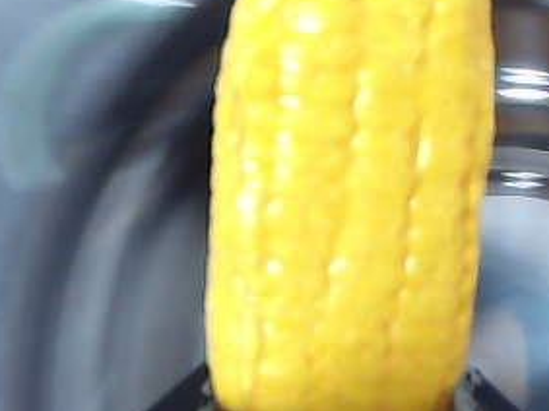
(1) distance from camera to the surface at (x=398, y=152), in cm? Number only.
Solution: 10.6
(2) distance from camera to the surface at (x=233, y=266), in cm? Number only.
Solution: 11.0
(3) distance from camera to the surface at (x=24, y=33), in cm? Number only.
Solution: 43.0
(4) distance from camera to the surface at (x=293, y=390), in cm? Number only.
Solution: 10.9
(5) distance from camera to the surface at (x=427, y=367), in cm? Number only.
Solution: 11.0
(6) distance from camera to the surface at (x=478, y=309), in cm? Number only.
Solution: 31.4
